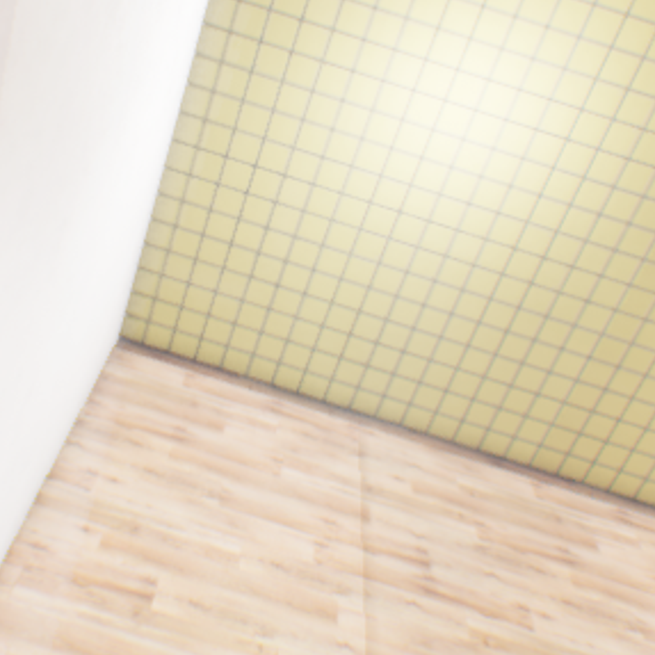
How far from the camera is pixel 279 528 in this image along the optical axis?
524cm

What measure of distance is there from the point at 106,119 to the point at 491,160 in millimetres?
3237

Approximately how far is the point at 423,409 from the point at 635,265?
6.76 ft

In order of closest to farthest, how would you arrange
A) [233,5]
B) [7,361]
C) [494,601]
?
[7,361] < [233,5] < [494,601]

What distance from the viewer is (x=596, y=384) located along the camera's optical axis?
6.38 m

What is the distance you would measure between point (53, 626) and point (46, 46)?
10.7ft

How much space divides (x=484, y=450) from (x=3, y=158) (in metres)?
5.53

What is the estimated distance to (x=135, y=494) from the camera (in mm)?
5013

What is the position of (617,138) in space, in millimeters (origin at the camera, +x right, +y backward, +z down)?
(2058, -5270, -1389)

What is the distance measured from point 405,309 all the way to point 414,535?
1.63 metres

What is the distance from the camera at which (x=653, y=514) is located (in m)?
6.90

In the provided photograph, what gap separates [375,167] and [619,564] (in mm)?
3509

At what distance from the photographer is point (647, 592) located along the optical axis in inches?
239

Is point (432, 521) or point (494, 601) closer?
point (494, 601)

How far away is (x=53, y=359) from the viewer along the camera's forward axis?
371 cm

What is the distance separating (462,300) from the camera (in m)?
5.99

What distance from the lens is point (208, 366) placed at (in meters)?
6.36

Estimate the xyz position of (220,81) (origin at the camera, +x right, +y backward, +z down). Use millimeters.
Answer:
(-790, -5066, -1813)

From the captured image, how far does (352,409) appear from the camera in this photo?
21.6ft

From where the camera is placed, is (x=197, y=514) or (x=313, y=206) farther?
(x=313, y=206)

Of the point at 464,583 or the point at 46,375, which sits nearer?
the point at 46,375

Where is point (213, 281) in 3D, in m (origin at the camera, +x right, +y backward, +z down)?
(-0.95, -5.95, -0.40)

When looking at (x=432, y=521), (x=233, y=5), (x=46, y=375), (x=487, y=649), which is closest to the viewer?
(x=46, y=375)
